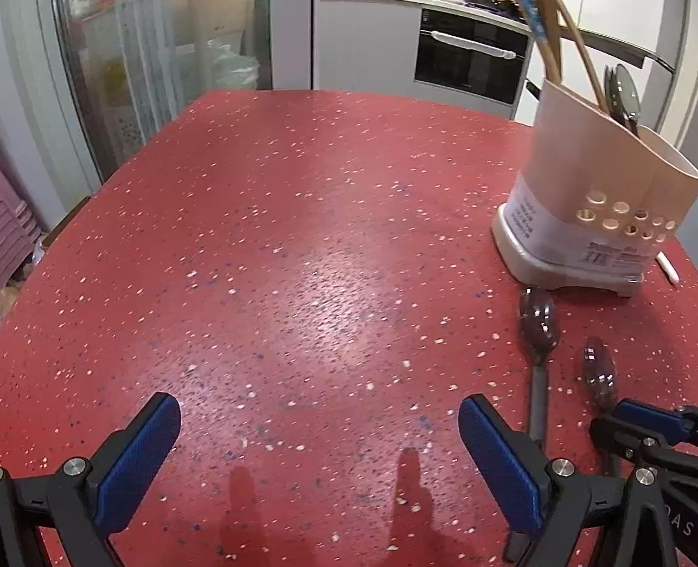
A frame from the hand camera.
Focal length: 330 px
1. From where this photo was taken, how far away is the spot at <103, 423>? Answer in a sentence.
The depth at the spot at <103, 423> is 12.8 cm.
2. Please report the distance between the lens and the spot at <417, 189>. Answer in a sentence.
The depth at the spot at <417, 189> is 28.7 cm.
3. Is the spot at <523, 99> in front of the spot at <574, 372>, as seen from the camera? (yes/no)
No
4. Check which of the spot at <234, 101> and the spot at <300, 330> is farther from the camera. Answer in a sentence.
Seen from the camera, of the spot at <234, 101> and the spot at <300, 330> the further one is the spot at <234, 101>.
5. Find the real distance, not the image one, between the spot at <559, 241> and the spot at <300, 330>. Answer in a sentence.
Between the spot at <559, 241> and the spot at <300, 330>, the distance is 17.6 cm.
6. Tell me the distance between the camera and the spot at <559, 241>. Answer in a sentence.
In this image, the depth of the spot at <559, 241> is roughly 19.0 cm.
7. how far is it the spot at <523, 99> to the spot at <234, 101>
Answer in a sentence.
Going straight from the spot at <523, 99> to the spot at <234, 101> covers 127.0 cm.
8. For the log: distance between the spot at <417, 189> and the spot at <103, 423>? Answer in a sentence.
distance from the spot at <417, 189> to the spot at <103, 423> is roughly 29.3 cm
